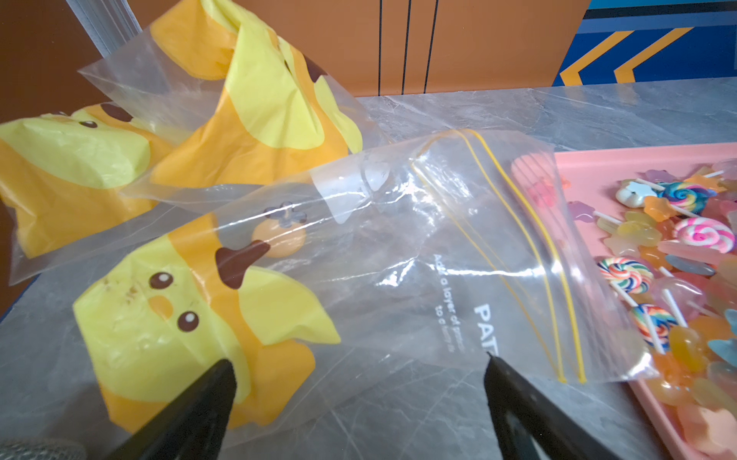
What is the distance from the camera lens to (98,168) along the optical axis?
0.485 feet

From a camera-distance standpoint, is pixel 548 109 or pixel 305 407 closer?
pixel 305 407

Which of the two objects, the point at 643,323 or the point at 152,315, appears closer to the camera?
the point at 152,315

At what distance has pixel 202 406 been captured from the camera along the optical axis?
0.07 meters

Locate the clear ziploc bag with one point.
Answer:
(459, 254)

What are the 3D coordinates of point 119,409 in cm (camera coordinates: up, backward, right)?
(-6.3, -9.4, -8.8)

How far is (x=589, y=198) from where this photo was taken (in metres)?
0.23

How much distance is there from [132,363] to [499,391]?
0.13 meters

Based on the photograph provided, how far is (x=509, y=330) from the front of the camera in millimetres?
89

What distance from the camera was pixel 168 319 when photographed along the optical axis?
0.323 feet

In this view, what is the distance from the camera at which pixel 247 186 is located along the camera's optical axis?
123 millimetres

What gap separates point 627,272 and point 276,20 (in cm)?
43.9

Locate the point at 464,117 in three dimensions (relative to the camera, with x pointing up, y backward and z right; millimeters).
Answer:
(132, -332, 134)

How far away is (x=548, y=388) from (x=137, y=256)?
207 millimetres

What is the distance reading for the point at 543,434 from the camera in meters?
0.07

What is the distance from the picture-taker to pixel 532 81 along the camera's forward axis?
406 mm

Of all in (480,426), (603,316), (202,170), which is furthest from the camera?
(480,426)

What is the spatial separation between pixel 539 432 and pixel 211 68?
0.17 meters
